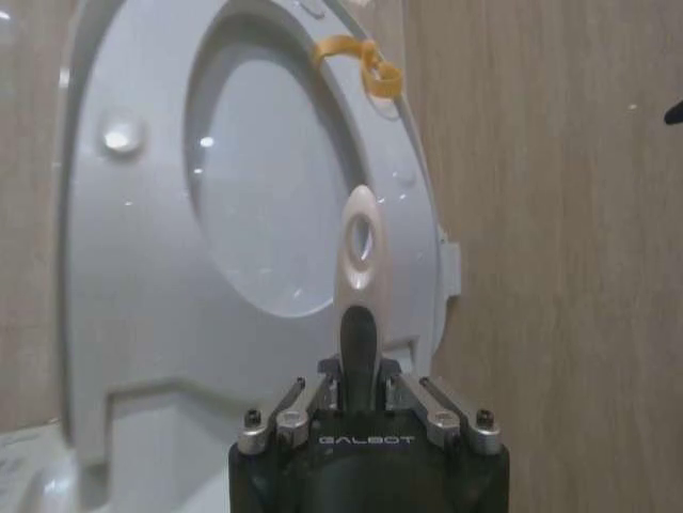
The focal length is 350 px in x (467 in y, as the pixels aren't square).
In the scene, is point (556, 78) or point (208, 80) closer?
point (208, 80)

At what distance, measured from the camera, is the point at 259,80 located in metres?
0.446

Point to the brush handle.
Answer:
(360, 251)

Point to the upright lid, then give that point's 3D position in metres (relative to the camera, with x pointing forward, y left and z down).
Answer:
(140, 267), at (0.264, 0.157, 0.005)

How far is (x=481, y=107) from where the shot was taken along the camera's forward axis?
73.2 cm

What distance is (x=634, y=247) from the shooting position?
49.3 cm

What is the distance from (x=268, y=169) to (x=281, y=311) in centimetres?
15.2

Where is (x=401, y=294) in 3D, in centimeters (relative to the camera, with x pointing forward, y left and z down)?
(39.4, -6.3, 2.9)

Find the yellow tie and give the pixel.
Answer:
(363,62)

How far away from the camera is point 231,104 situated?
421 millimetres

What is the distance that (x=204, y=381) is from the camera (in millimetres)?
307

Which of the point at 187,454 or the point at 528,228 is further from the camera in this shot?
the point at 528,228

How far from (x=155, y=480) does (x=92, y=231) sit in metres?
0.163

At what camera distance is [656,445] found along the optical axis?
467 mm

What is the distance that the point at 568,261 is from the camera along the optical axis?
1.874ft

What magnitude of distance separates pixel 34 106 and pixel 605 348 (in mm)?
911

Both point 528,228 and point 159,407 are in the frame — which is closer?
point 159,407

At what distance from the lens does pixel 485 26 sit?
0.732 m

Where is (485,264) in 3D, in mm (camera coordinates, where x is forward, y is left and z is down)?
(713, -284, 7)

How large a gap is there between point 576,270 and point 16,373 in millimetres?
835
